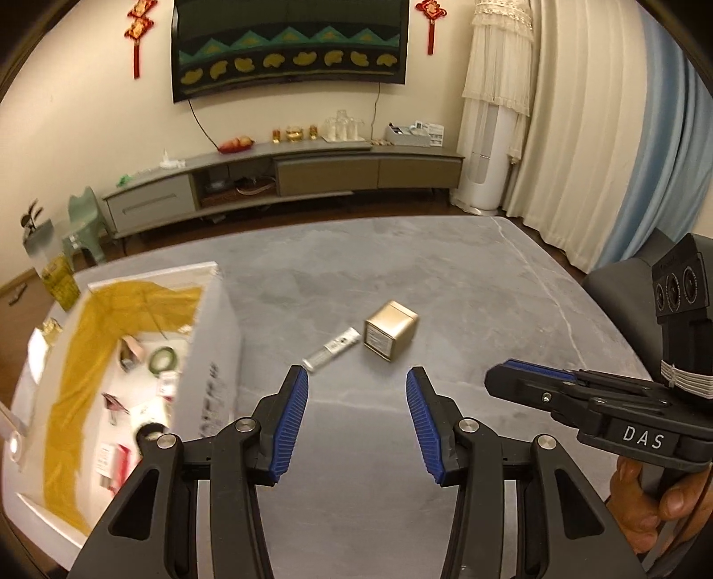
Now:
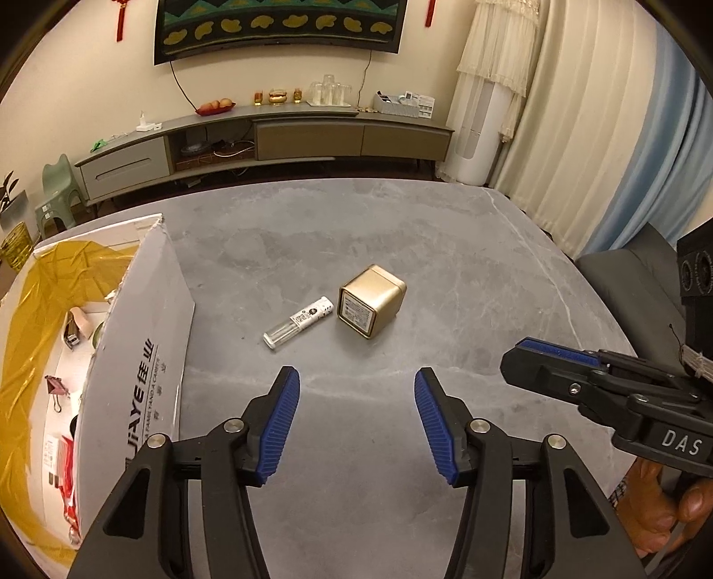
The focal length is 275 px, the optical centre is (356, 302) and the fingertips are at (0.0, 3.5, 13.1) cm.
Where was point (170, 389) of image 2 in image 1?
[227, 403]
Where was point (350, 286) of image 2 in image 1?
[372, 319]
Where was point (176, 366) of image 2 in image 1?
[231, 386]
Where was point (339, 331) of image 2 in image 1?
[365, 356]
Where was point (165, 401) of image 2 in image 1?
[225, 413]
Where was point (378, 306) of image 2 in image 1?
[396, 334]
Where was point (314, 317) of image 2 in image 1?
[344, 345]
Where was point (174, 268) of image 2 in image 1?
[228, 308]
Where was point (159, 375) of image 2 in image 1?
[221, 392]
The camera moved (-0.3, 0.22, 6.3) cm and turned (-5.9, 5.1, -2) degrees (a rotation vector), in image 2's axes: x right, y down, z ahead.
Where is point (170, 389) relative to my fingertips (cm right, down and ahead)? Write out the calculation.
Match in image 1: (227, 403)
Lens distortion: too large to triangulate
Depth ≈ 18.3 cm
Right of the camera ≈ -15.6 cm
Down from the camera ≈ 7.2 cm
Offset = (right, down, depth) - fingertips = (-15.6, 7.2, 18.3) - (0.0, 3.5, 13.1) = (-15.6, 3.7, 5.2) cm
Between the fingers? no
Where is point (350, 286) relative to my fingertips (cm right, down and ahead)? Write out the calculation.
Match in image 1: (372, 319)
Lens distortion: small
Without the rotation = (372, 319) rotated by (5.9, -5.1, 2) degrees = (347, 291)
Disparity in y = 291 - 286 = 5 px, too small to triangulate
Depth ≈ 26.0 cm
Right of the camera = (x - centre x) * depth / focal length = (350 - 356) * 26.0 / 275 = -0.6 cm
Down from the camera = (y - centre y) * depth / focal length = (286 - 302) * 26.0 / 275 = -1.5 cm
Offset = (right, down, depth) - fingertips = (-0.6, -1.5, 26.0) - (0.0, 3.5, 13.1) = (-0.6, -5.0, 12.9) cm
Between the fingers? no
